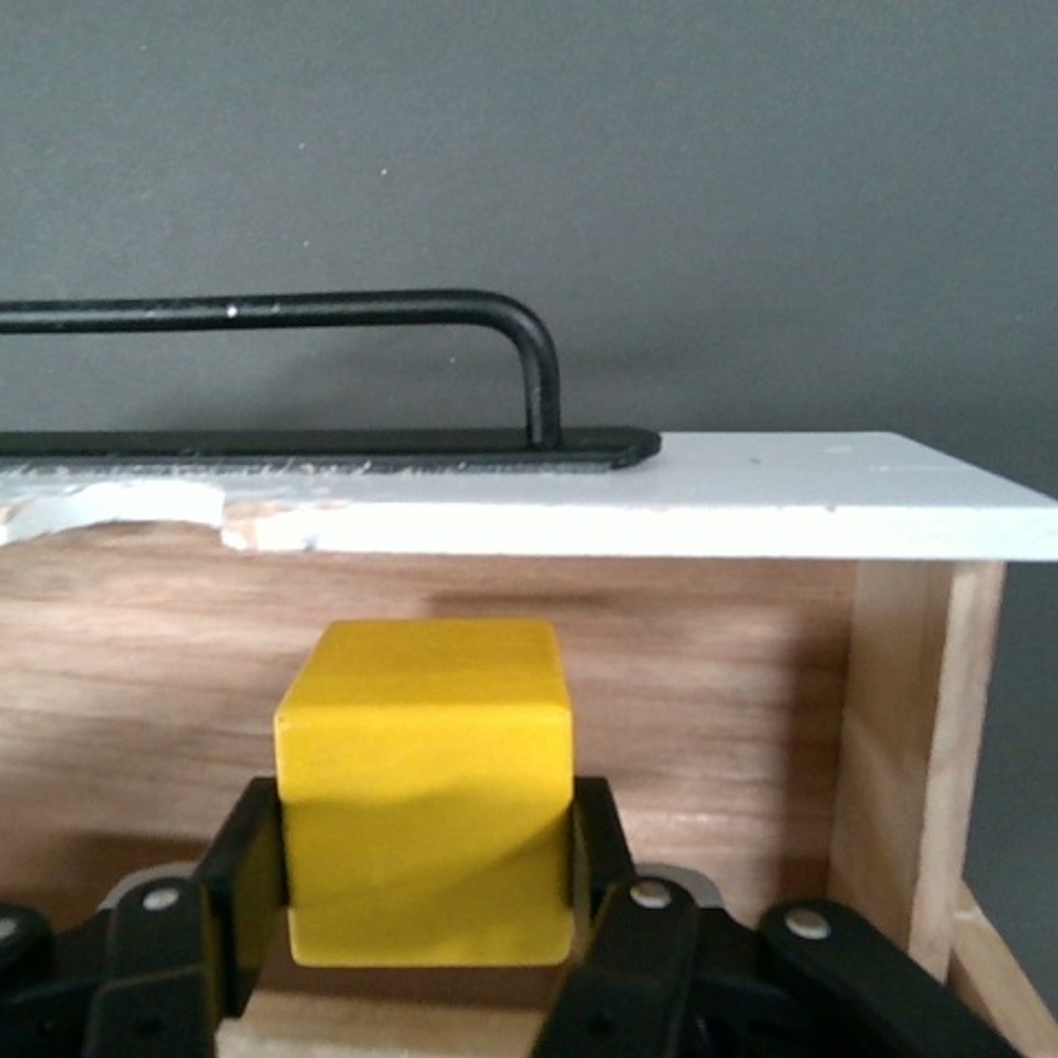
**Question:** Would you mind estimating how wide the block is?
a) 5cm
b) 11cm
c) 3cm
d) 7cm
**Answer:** a) 5cm

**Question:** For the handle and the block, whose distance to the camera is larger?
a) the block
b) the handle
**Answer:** b) the handle

